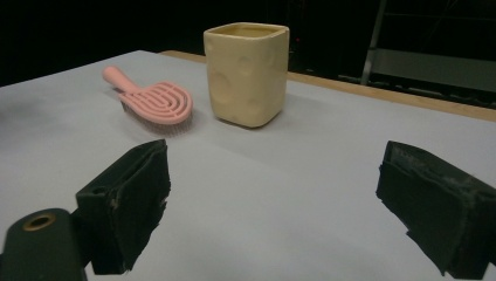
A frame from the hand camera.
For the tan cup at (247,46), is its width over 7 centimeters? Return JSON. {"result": true}
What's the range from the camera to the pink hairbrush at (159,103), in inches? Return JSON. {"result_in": 12.6}
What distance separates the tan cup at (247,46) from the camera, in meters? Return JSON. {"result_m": 0.260}
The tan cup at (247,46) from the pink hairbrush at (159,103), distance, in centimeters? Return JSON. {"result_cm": 13.5}
